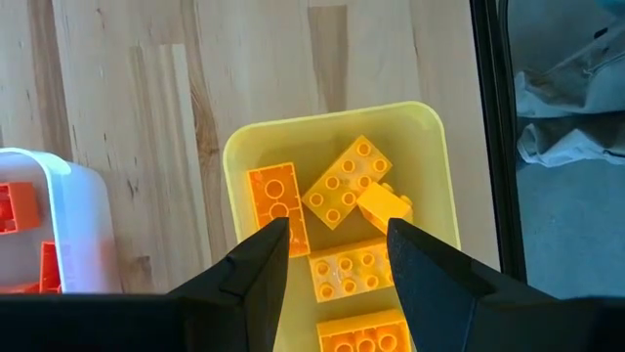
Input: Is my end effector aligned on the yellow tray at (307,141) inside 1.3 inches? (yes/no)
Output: Yes
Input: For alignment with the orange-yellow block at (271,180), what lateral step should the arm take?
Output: Left by 1.5 inches
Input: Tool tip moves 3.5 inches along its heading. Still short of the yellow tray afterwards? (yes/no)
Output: Yes
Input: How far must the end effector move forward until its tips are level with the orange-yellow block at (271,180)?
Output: 4.1 inches
